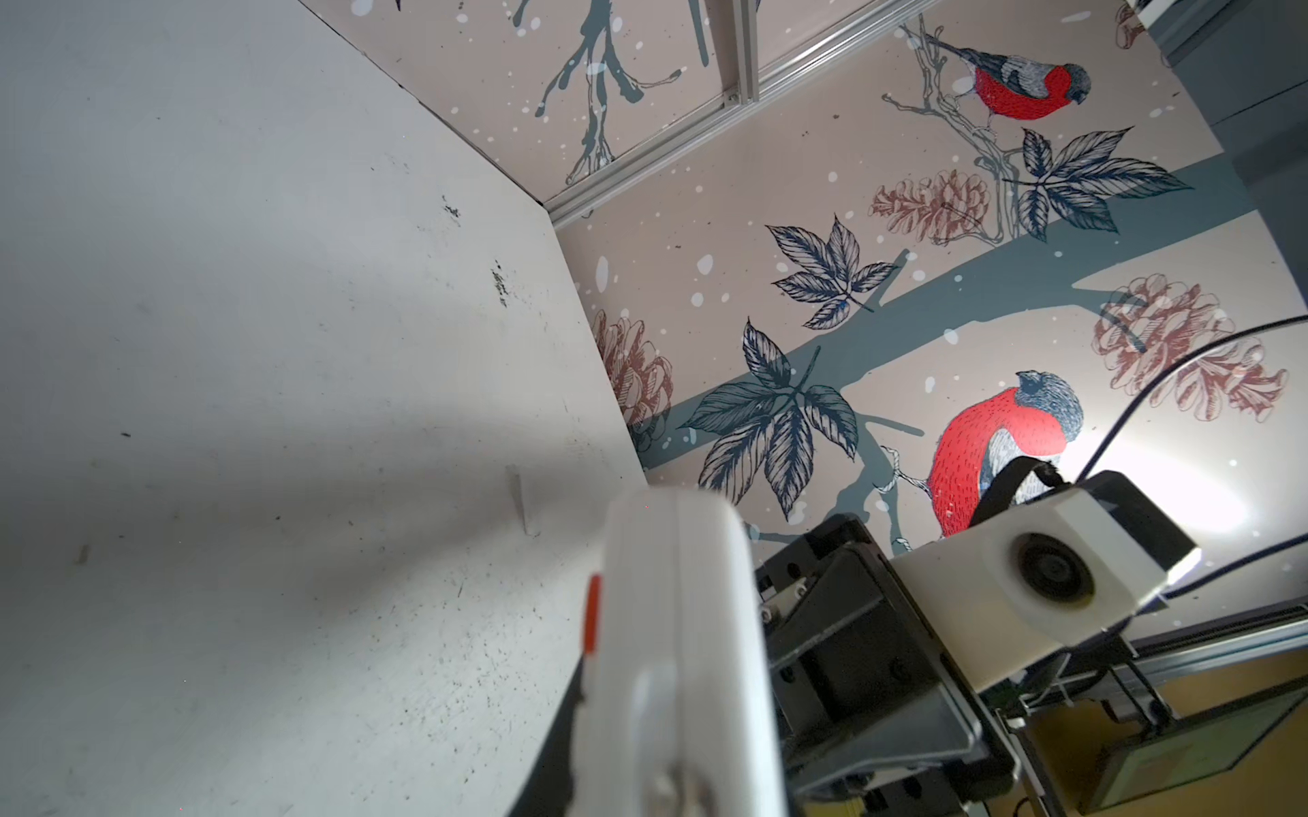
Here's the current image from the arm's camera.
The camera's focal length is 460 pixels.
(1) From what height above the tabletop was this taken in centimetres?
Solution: 24.5 cm.
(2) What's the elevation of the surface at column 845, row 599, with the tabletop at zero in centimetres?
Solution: 24.3 cm.
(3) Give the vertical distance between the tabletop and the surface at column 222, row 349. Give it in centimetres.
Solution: 0.0 cm.
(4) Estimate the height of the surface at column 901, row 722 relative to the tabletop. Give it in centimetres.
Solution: 24.5 cm.
